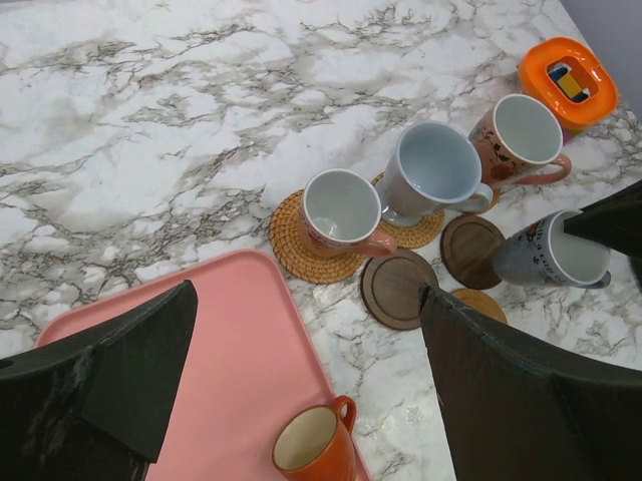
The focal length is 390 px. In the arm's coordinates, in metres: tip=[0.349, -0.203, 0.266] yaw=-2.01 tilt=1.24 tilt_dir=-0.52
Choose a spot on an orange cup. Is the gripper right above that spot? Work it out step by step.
Orange cup: at (313, 450)
Going straight down, the gripper lands at: (258, 352)
Error right in the image ≈ 0.045 m
Error up in the image ≈ -0.079 m
Image right, in the arm's axes = (cos(yaw), sin(yaw)) = (cos(-2.01), sin(-2.01)) = (-0.425, -0.905)
Image up, in the arm's axes = (-sin(yaw), cos(yaw)) = (0.905, -0.425)
Move = error right × image right + error up × image up = 0.045 × (-0.425, -0.905) + (-0.079) × (0.905, -0.425) = (-0.091, -0.007) m
New position = tip + move = (0.349, -0.203) + (-0.091, -0.007) = (0.258, -0.210) m
Distance to move = √((-0.091)² + (-0.007)²) = 0.091 m
Lined up (within 0.02 m)? 0.091 ≥ 0.02, so no
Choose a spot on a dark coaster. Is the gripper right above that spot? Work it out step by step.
Dark coaster: at (393, 281)
Going straight down, the gripper lands at: (258, 352)
Error right in the image ≈ 0.139 m
Error up in the image ≈ 0.076 m
Image right, in the arm's axes = (cos(yaw), sin(yaw)) = (cos(-2.01), sin(-2.01)) = (-0.425, -0.905)
Image up, in the arm's axes = (-sin(yaw), cos(yaw)) = (0.905, -0.425)
Move = error right × image right + error up × image up = 0.139 × (-0.425, -0.905) + 0.076 × (0.905, -0.425) = (0.010, -0.158) m
New position = tip + move = (0.349, -0.203) + (0.010, -0.158) = (0.359, -0.361) m
Distance to move = √(0.010² + (-0.158)²) = 0.158 m
Lined up (within 0.02 m)? 0.158 ≥ 0.02, so no
